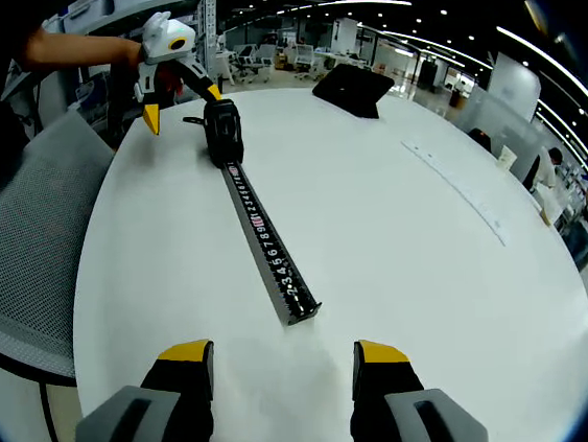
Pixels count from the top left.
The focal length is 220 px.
- spatial distance the surface at (418, 66) to the surface at (269, 126): 5708 mm
- lens-to-surface at (232, 123) distance: 263 mm
- the surface at (276, 90) depth value: 614 mm
- range to the surface at (269, 126): 397 mm
- the surface at (399, 289) range from camera: 191 mm
- the surface at (140, 264) camera range: 178 mm
